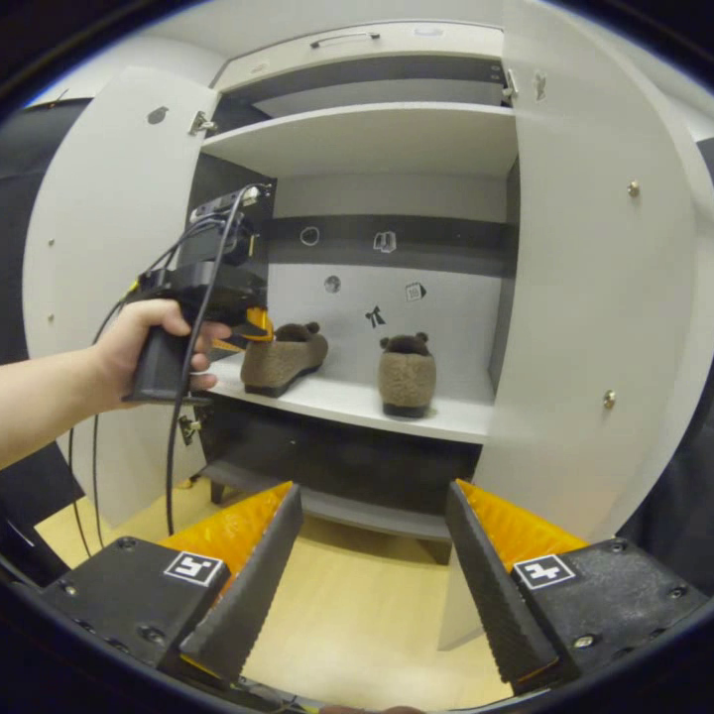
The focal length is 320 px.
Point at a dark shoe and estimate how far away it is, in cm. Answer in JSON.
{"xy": [406, 370], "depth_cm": 36.8}
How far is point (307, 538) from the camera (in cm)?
48.2
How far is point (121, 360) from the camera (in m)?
0.176
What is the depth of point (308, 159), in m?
0.463
